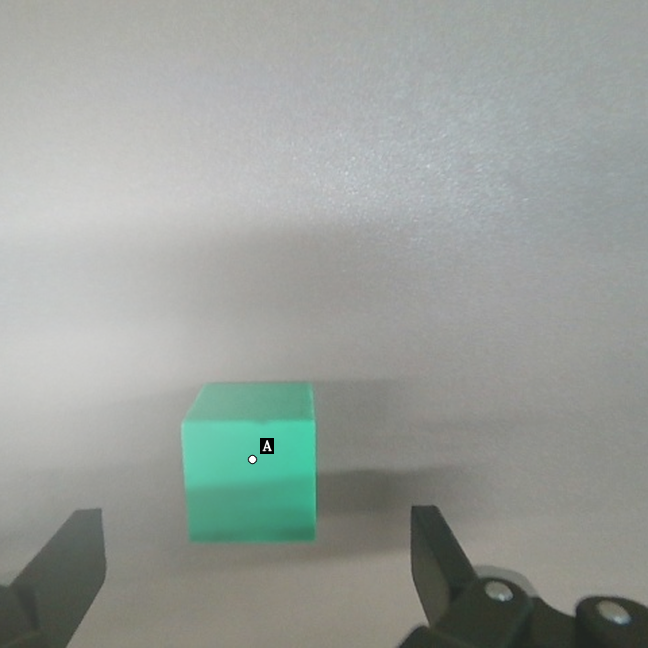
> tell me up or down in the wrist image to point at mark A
up
